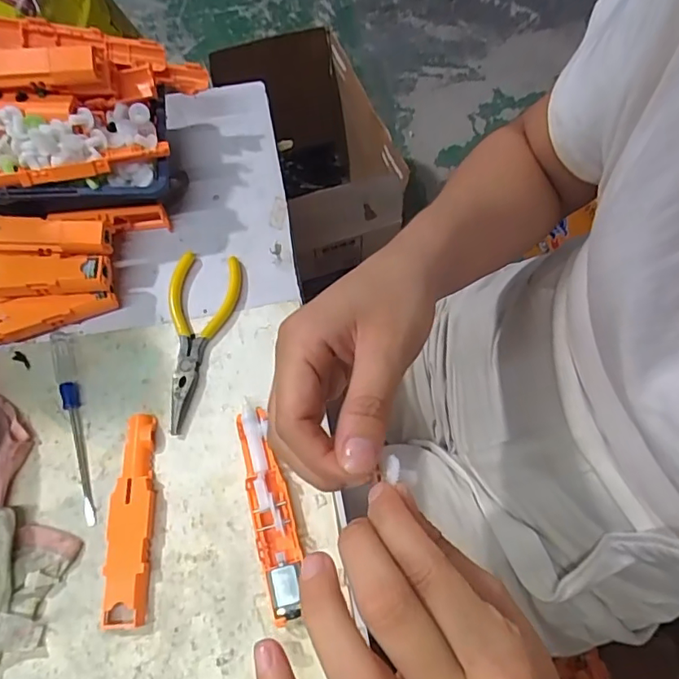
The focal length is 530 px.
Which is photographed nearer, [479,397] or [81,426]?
[81,426]

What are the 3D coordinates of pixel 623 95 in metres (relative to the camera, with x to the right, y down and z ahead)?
(0.146, -0.125, 0.273)

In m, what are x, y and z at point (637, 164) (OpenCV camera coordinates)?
(0.143, -0.084, 0.253)

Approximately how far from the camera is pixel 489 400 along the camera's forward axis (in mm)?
404

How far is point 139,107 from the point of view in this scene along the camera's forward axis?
0.367m

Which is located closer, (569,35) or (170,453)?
(170,453)

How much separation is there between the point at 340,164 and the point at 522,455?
983 mm

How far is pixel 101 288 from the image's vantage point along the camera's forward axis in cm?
35.6

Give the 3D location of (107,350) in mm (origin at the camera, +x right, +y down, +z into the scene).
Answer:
(-158, 8, 366)

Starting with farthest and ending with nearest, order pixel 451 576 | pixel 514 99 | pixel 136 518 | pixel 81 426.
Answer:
pixel 514 99, pixel 81 426, pixel 136 518, pixel 451 576

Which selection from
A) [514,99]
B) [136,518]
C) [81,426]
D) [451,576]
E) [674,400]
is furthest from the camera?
[514,99]

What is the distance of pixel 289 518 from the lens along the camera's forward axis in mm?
313

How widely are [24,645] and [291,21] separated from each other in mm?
1443

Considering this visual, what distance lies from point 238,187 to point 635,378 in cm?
30.2

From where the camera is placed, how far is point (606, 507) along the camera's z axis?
1.143ft

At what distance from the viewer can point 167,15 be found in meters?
1.307

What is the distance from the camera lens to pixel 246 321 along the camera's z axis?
1.220ft

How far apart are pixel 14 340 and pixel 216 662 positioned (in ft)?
0.795

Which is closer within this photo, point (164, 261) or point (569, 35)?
point (164, 261)

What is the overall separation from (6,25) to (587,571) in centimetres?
53.7

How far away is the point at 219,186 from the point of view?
0.416 metres

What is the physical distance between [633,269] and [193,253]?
0.936 feet

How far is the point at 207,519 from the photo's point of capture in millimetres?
323
